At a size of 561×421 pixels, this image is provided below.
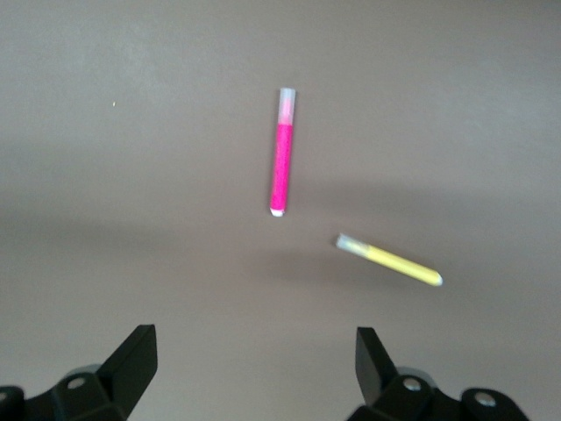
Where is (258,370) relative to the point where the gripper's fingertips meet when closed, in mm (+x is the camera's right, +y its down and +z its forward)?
(-21, 145, 272)

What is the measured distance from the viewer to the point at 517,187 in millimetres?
380

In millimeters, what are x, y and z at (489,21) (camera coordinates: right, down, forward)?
(208, -191, 337)

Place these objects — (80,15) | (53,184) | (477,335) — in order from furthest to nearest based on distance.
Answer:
(477,335) → (53,184) → (80,15)

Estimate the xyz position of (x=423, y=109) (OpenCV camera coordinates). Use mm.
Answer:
(149, -109, 357)

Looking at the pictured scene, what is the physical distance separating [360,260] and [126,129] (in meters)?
0.299

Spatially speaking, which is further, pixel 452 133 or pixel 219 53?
pixel 452 133

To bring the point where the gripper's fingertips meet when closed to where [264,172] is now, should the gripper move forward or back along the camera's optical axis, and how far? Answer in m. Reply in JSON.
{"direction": "forward", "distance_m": 0.208}

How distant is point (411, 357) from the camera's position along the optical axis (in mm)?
434

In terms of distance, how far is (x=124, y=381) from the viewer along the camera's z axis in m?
0.119

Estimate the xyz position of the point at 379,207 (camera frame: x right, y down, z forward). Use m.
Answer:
(0.110, -0.005, 0.384)

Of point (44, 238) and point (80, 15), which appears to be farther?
point (44, 238)

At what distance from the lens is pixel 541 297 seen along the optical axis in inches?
16.37

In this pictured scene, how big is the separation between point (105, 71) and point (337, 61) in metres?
0.236

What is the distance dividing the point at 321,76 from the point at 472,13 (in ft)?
0.531

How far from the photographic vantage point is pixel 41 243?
38.8 cm

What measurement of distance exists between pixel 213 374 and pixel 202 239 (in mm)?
186

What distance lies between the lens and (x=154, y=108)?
0.353 meters

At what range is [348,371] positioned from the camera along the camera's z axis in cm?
43.8

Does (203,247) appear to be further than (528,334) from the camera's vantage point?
No

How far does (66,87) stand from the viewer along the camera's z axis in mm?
346

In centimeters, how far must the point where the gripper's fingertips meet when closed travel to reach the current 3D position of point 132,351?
6.0

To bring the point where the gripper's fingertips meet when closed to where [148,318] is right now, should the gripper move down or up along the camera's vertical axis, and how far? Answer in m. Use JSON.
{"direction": "down", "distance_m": 0.072}

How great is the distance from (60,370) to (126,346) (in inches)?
16.00

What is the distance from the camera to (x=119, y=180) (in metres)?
0.371

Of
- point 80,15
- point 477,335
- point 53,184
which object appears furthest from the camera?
point 477,335

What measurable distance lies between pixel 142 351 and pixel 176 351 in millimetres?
326
